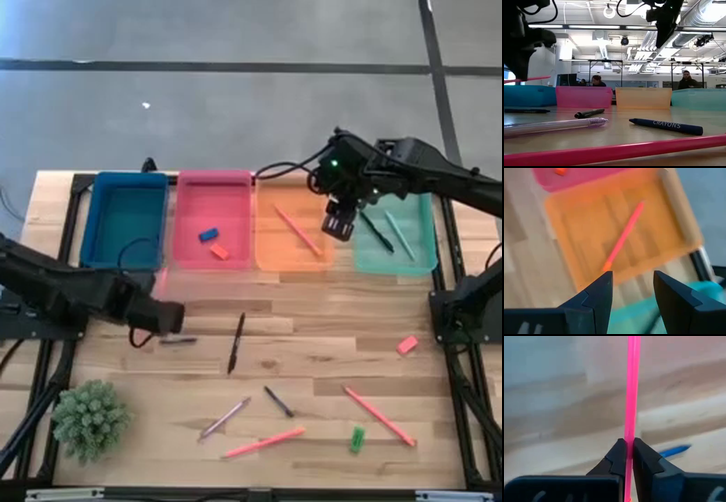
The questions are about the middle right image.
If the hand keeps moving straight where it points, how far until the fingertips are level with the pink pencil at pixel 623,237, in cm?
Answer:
About 22.7 cm.
